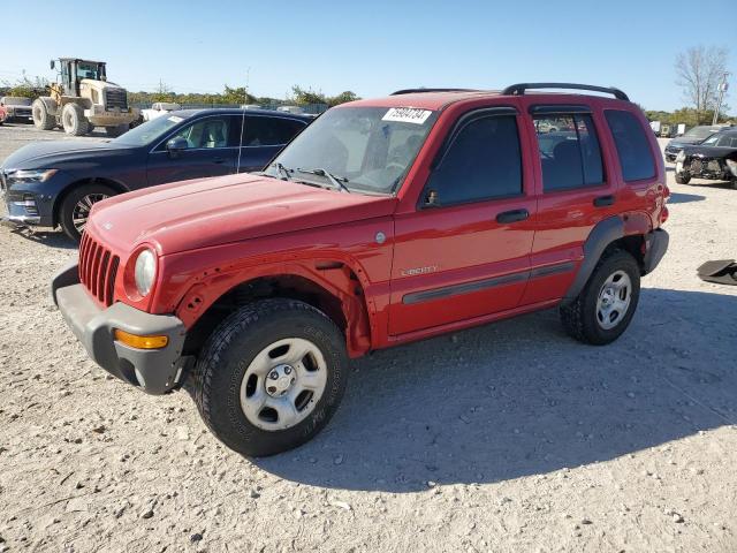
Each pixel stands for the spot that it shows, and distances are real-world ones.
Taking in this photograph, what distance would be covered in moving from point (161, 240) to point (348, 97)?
47089 mm

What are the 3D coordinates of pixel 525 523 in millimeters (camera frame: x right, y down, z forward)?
(719, 1130, 2752)

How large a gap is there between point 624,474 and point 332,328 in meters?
1.72

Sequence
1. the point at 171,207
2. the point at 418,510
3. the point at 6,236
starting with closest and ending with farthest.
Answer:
the point at 418,510
the point at 171,207
the point at 6,236

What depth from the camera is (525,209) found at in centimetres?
393

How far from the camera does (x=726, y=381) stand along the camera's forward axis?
4.32 m

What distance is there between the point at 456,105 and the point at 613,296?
2.15 m

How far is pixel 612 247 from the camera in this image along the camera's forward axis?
476cm

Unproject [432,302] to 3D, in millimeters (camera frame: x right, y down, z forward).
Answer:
(384, 156, 3615)

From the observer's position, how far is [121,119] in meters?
25.7

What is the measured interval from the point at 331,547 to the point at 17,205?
6.39 meters

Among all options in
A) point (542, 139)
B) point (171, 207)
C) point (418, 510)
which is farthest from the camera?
point (542, 139)

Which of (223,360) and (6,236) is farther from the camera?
(6,236)

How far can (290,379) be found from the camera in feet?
10.4

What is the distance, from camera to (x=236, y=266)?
9.51 ft

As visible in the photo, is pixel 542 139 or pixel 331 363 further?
pixel 542 139

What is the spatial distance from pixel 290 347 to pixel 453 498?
3.59 ft

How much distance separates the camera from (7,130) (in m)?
27.7

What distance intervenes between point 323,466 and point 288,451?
8.8 inches

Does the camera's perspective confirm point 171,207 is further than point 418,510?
Yes

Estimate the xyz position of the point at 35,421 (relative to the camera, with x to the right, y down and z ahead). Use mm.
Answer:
(-1889, 819, 3406)

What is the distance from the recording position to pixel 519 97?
4.07 metres

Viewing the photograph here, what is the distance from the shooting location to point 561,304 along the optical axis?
4.49 metres
